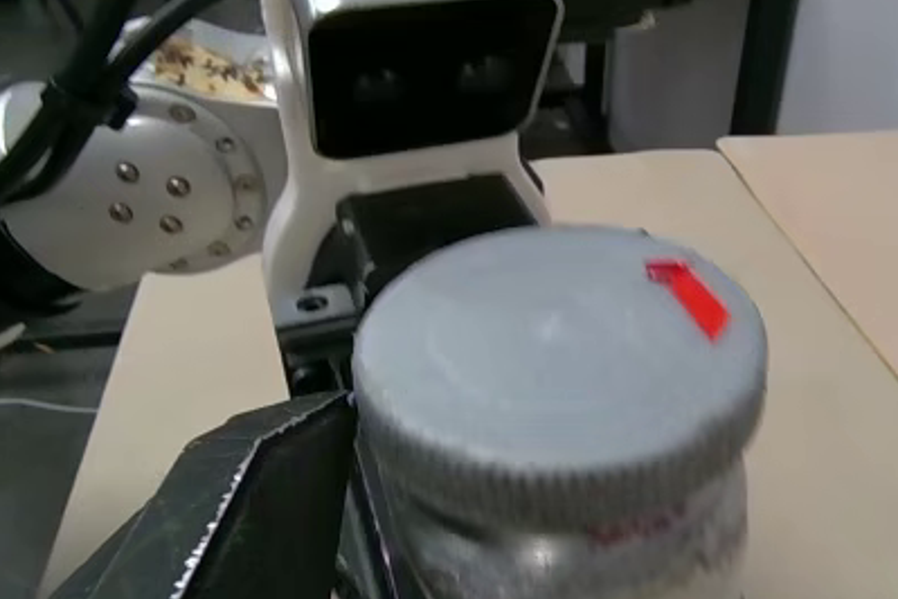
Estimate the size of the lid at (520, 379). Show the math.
Real span ≈ 4.3 cm
Opposite edges: (359, 393), (765, 359)
Span in the image = √((765 - 359)² + (393 - 359)²) = 407 px
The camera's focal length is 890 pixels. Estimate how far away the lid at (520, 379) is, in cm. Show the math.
Depth = focal length × real span / span in the image = 890 × 4.3 / 407 = 9.4 cm
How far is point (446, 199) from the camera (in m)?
0.17
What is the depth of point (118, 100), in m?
0.17
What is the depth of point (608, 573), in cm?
8.9
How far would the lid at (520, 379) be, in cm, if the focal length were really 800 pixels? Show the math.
Depth = focal length × real span / span in the image = 800 × 4.3 / 407 = 8.5 cm
